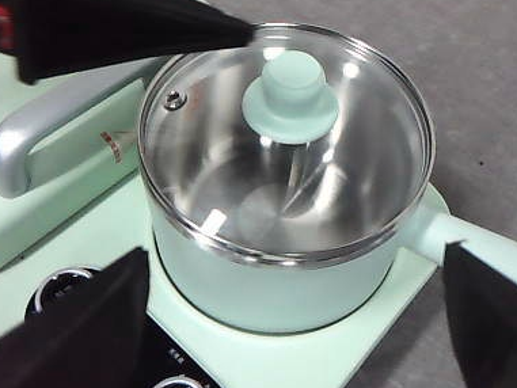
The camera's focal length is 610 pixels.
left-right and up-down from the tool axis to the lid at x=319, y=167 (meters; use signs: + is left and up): -0.014, -0.090
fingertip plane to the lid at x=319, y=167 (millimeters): 231
